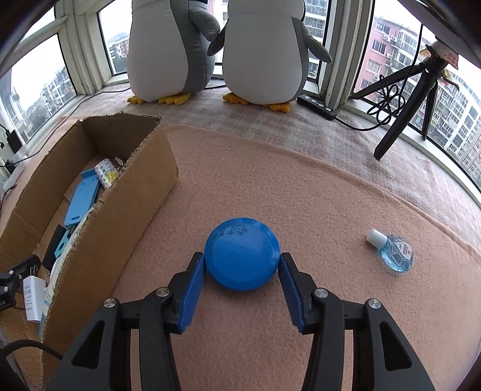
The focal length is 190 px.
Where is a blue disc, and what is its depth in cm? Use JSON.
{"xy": [243, 253], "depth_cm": 11.5}
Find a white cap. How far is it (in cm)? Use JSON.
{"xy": [376, 238], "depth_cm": 13.0}
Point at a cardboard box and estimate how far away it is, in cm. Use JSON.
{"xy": [114, 226], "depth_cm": 9.9}
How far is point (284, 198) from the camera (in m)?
0.162
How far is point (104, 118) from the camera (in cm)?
14.1
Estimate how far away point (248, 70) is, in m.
0.199
